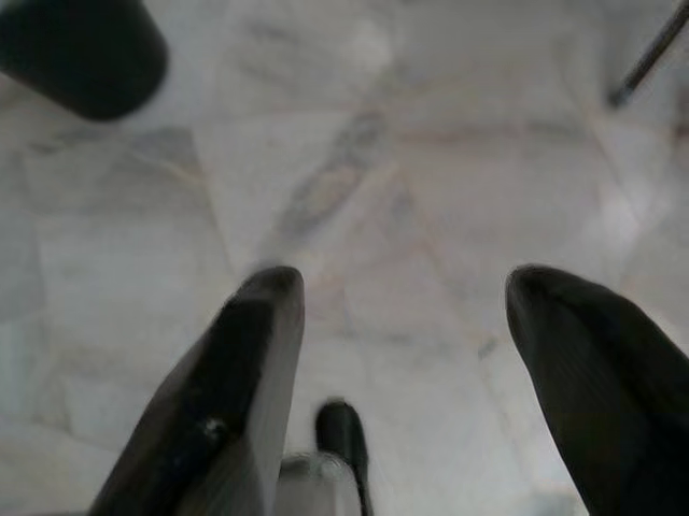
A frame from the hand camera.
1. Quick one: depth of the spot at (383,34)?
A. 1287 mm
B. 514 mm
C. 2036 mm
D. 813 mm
D
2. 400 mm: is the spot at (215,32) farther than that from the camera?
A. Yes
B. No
A
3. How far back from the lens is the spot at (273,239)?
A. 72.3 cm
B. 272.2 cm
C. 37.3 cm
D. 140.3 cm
A
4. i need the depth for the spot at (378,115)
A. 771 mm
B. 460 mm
A
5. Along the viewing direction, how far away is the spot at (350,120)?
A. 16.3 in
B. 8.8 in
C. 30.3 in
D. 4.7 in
C
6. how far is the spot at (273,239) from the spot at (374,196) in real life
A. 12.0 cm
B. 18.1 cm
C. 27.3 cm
B
